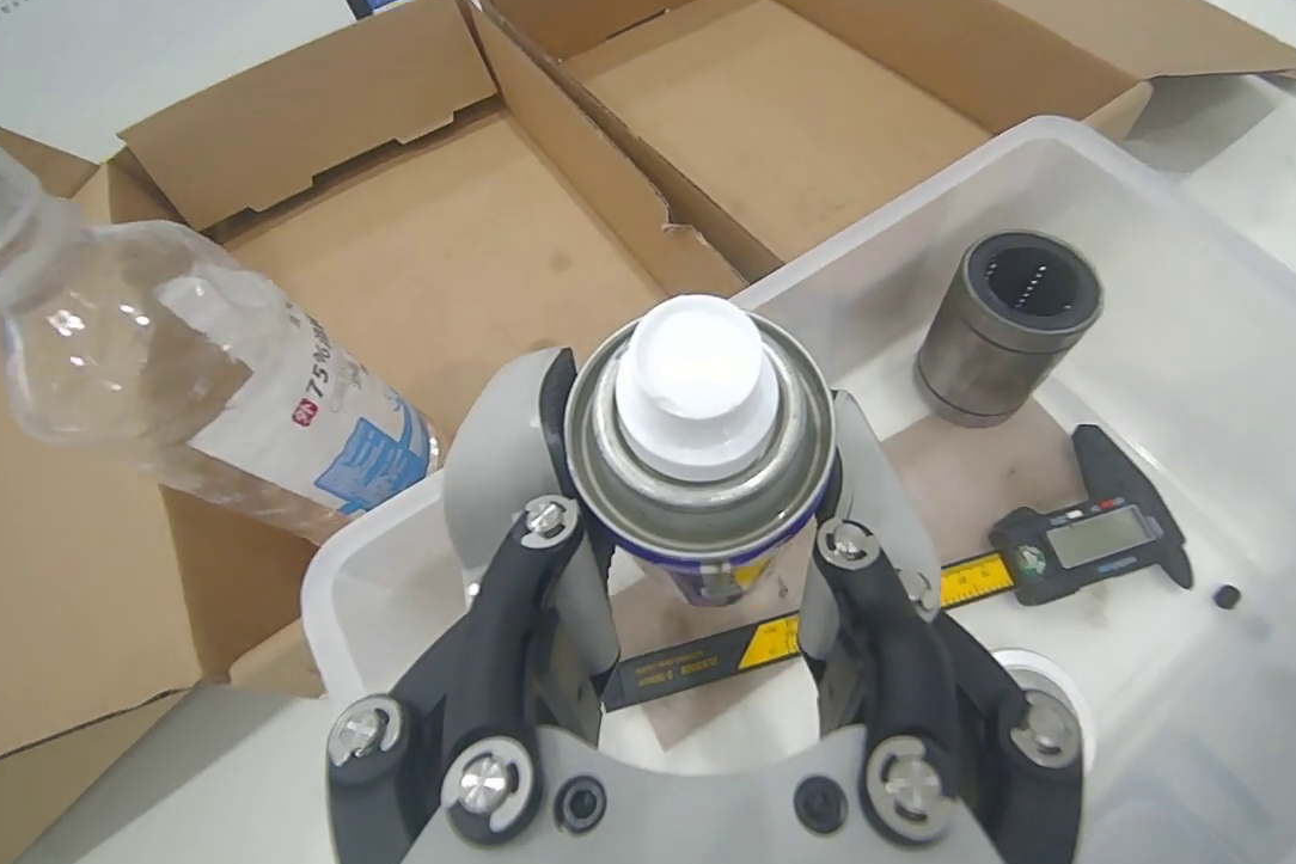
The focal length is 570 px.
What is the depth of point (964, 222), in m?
0.224
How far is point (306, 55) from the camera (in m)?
0.312
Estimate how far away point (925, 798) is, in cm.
5.7
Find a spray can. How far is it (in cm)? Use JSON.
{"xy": [688, 396], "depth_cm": 8.6}
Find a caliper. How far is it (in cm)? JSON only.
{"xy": [1081, 539], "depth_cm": 21.5}
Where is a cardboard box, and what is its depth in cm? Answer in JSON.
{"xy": [771, 102], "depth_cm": 37.1}
